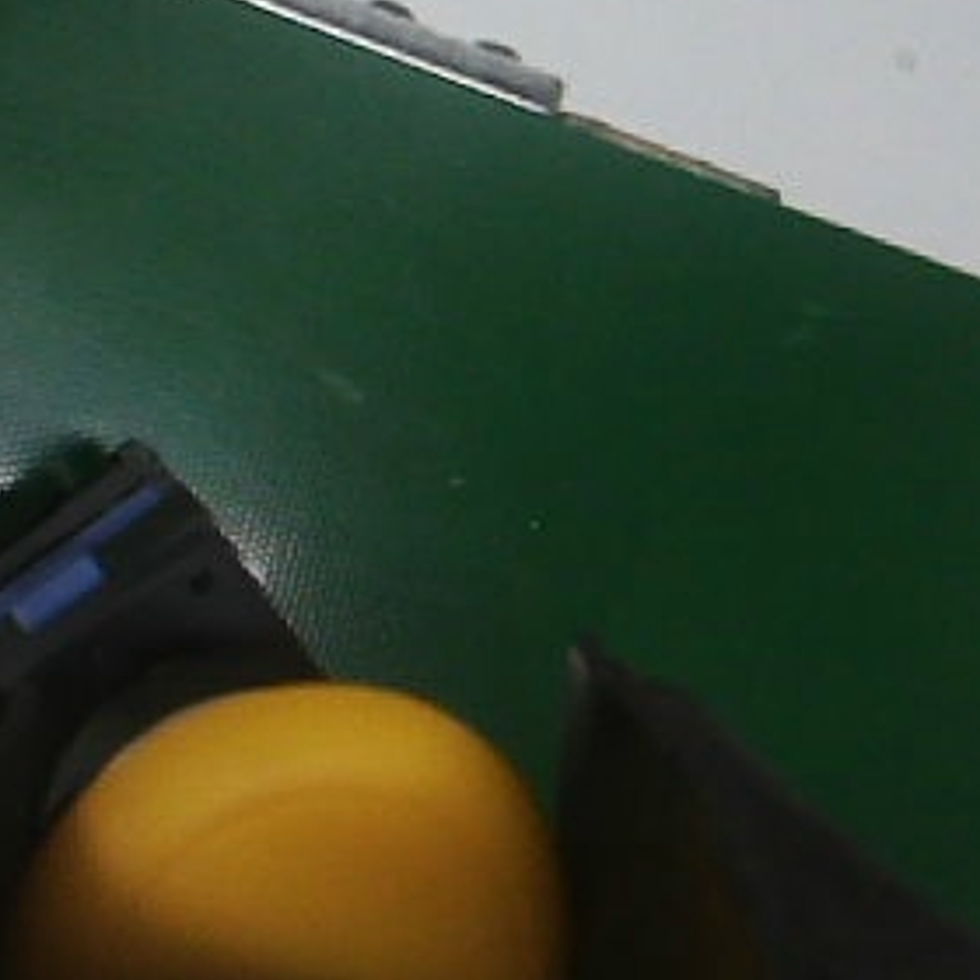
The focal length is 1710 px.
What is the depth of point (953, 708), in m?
0.22
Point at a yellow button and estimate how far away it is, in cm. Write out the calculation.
Location: (285, 936)
Endpoints: (8, 971), (558, 971)
Span in pixels = 558 - 8 = 550 px
True span ≈ 3.7 cm
Distance from the camera = focal length × true span / span in pixels = 1710 × 3.7 / 550 = 11.5 cm
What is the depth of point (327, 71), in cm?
20.2
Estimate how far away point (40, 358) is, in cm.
19.3
